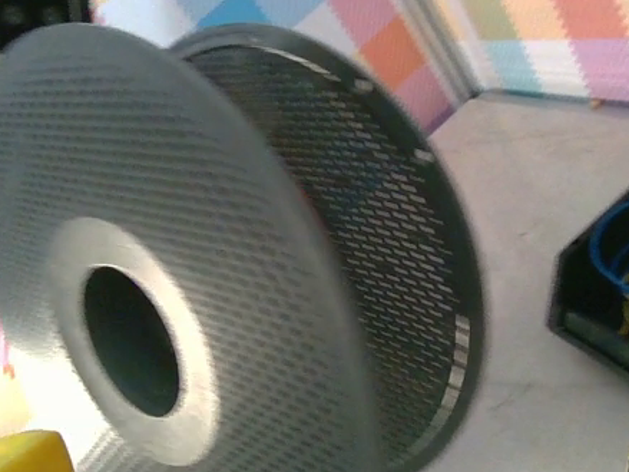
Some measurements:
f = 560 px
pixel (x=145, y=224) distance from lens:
6 inches
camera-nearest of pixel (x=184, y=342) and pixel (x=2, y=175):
Pixel (x=184, y=342)
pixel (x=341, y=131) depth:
7 inches
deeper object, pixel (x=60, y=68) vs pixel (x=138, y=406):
Pixel (x=138, y=406)
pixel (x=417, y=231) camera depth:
7 inches
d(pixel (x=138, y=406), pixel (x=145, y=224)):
3 inches
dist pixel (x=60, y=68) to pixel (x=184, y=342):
3 inches
